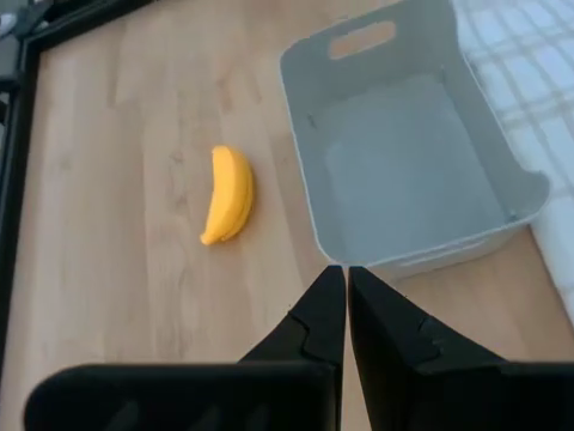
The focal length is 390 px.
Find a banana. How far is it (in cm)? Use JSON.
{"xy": [230, 195], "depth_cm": 32.7}
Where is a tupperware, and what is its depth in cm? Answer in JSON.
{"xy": [413, 168], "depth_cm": 32.1}
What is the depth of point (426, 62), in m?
0.338
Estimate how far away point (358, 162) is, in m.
0.337
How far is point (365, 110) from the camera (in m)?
0.354
